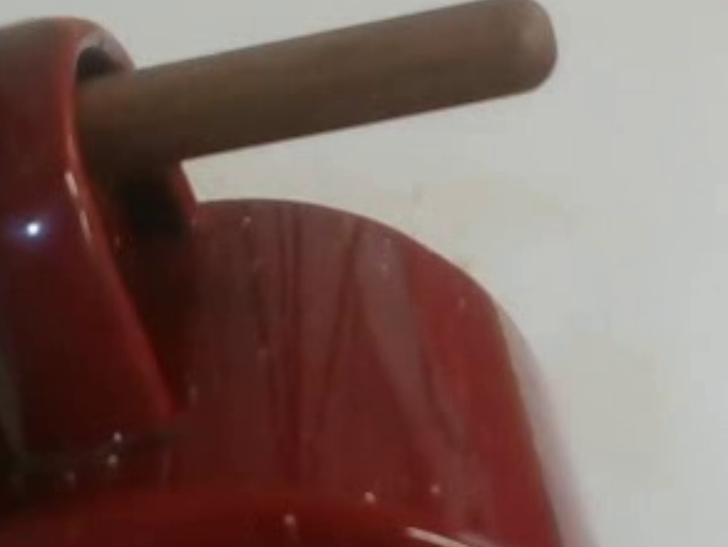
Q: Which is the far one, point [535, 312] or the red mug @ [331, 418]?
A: point [535, 312]
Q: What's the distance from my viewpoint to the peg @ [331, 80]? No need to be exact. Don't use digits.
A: fourteen centimetres
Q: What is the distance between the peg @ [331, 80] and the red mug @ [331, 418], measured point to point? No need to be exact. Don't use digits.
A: three centimetres
